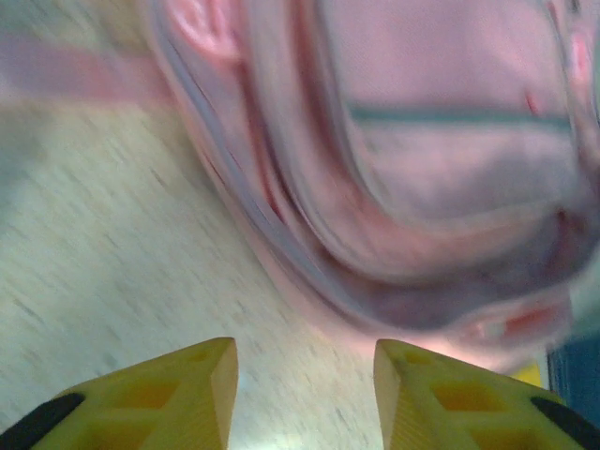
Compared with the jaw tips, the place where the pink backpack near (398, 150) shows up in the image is higher.
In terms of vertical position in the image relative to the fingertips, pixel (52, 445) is further down.
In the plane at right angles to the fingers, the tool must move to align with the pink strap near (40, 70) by 11.1 centimetres left and 6.2 centimetres up.
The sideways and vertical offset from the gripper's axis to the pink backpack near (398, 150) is 4.4 centimetres right and 2.5 centimetres up.
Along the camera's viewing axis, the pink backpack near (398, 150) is 17.4 centimetres out.
